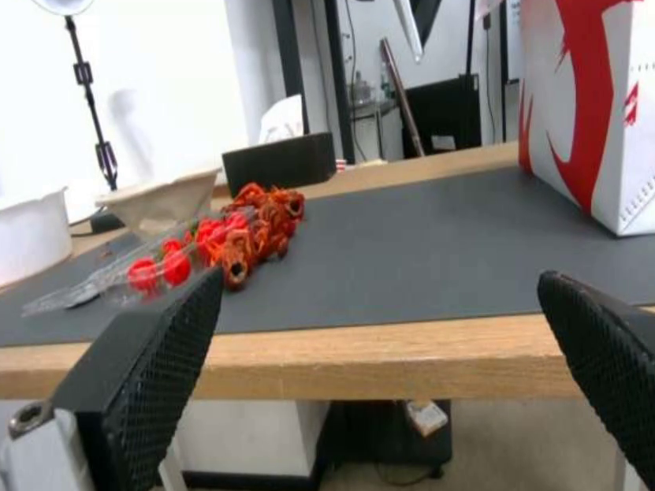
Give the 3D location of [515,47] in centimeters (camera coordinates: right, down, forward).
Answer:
(115.7, -91.4, 232.9)

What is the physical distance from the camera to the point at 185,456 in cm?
133.3

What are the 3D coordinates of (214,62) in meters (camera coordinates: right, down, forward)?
(-0.264, -0.323, 0.929)

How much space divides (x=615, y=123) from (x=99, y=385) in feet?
1.120

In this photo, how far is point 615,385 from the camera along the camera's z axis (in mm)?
84

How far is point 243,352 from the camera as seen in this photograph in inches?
10.70

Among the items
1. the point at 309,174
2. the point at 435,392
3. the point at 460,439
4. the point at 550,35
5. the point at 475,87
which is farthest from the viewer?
the point at 475,87

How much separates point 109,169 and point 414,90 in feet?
7.484

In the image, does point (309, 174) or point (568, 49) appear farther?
point (309, 174)

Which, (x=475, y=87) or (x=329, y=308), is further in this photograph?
(x=475, y=87)

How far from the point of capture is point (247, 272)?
40.3cm

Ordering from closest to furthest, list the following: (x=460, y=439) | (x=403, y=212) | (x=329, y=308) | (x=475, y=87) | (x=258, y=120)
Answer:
(x=329, y=308), (x=403, y=212), (x=258, y=120), (x=460, y=439), (x=475, y=87)

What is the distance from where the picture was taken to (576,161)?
33.8 centimetres

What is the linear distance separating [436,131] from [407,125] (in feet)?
0.703

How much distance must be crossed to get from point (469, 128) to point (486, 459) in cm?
179.8

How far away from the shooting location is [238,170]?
85.0 centimetres

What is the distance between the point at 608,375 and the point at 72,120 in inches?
50.96

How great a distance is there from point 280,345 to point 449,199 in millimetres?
313

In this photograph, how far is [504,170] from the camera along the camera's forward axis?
1.831 ft

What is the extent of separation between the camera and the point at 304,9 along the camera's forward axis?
1.163 meters

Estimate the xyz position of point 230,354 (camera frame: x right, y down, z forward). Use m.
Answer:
(-0.068, 0.058, 0.274)

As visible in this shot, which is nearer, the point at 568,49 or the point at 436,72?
the point at 568,49

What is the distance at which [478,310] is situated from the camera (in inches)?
9.64
